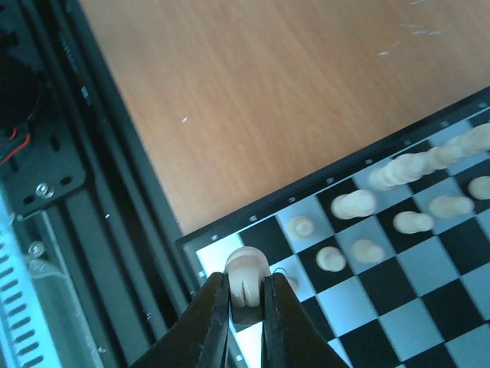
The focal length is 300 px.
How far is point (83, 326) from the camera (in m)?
0.238
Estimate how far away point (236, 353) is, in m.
0.210
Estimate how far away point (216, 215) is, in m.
0.240
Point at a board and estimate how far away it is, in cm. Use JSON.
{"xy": [412, 310], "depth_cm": 20.5}
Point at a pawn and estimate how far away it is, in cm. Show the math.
Pixel: (409, 221)
Edge pixels: (393, 222), (434, 222)
Size in pixels = 434 - 393 = 41 px
Physical size ~ 2.9 cm
Distance from the camera = focal length * physical size / size in pixels = 300 * 2.9 / 41 = 21.2 cm
